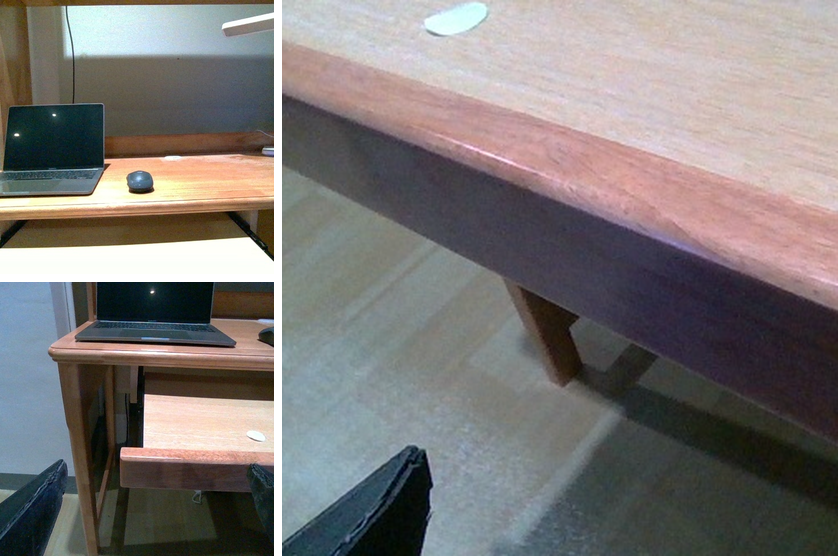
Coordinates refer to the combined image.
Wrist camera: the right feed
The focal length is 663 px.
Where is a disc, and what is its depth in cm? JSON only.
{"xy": [453, 19], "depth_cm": 25.4}
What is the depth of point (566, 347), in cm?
95.3
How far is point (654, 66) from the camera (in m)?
0.204
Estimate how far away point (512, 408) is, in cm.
97.4
